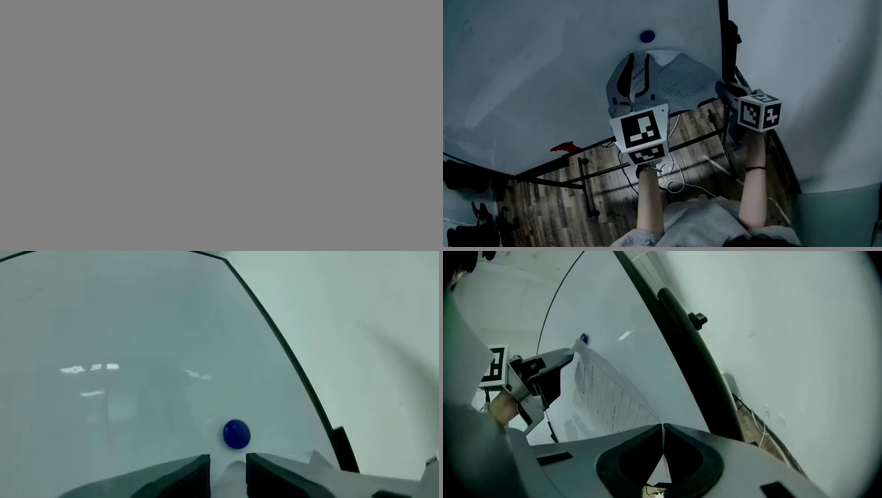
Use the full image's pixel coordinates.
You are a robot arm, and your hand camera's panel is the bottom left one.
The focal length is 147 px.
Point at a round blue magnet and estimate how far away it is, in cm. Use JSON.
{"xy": [236, 435], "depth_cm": 13.9}
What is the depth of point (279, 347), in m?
0.264
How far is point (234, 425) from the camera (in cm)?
14.5
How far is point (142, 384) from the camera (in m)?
0.131
